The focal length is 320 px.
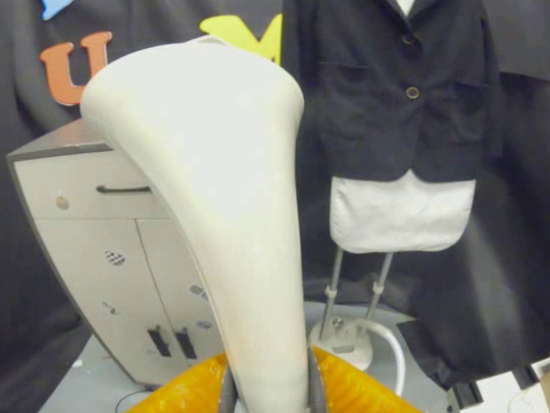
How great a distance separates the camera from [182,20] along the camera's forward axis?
0.748 m

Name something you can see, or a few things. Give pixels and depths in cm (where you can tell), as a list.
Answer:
- grey cabinet [103,259]: 47.6 cm
- white shirt [402,212]: 53.6 cm
- dark jacket [392,73]
- garment steamer [221,200]

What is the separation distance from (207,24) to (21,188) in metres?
0.719

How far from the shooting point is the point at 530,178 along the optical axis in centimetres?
69.0

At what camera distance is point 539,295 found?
0.657 meters

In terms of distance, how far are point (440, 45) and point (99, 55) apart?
3.102 ft

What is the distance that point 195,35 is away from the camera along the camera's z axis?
0.779 metres

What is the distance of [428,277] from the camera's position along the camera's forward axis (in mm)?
1182

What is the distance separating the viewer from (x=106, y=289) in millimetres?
523

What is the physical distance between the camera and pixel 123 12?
70.9 cm

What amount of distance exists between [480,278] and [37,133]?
1.708m

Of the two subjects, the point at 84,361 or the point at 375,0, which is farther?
the point at 84,361

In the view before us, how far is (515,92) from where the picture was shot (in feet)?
2.184

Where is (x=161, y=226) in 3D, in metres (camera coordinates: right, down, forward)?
(-0.165, 0.031, 0.438)

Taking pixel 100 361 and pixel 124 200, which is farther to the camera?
pixel 100 361

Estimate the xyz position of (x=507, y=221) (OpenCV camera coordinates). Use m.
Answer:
(0.741, 0.040, 0.807)

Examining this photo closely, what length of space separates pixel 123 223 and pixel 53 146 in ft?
0.569

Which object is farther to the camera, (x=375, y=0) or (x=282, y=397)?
(x=375, y=0)
